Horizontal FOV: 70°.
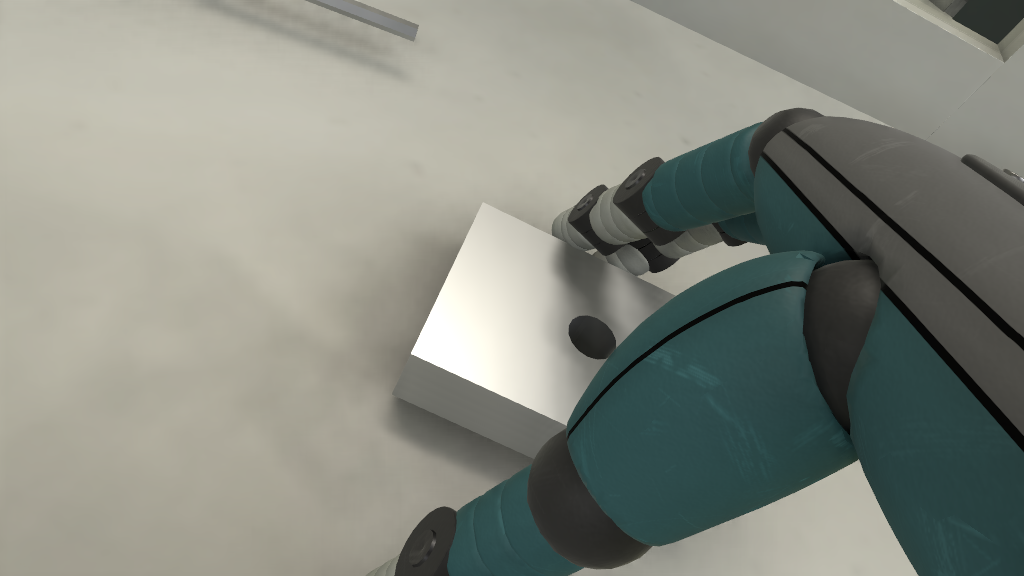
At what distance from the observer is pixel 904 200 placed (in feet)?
0.254

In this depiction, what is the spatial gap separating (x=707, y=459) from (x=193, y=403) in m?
0.101

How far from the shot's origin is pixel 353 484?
14.0 cm

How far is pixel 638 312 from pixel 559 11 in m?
0.160

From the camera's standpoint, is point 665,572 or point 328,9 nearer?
point 665,572

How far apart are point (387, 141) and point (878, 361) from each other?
0.160m

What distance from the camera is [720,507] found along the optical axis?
82 millimetres

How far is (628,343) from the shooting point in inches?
3.47

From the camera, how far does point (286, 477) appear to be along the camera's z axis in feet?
0.447

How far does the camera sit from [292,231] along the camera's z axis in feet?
0.565

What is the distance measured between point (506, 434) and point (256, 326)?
0.187 ft

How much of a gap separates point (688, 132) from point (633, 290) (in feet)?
0.359

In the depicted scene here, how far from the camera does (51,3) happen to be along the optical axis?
18.9 centimetres

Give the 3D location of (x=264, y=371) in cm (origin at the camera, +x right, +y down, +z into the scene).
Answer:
(-5.0, 1.7, 14.8)

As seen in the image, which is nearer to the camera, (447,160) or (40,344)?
(40,344)

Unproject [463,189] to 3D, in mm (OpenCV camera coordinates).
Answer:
(-13, -27, 203)

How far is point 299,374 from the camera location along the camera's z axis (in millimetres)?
150

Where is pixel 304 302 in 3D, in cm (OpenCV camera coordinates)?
(-4.6, 0.3, 16.1)

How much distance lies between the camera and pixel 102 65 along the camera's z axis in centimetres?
18.2

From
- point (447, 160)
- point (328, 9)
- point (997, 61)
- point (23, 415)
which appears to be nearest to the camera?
point (23, 415)

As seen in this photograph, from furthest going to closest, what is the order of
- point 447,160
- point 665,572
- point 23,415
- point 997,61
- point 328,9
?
point 997,61
point 328,9
point 447,160
point 665,572
point 23,415

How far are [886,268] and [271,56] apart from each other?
0.601ft

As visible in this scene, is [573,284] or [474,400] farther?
[573,284]
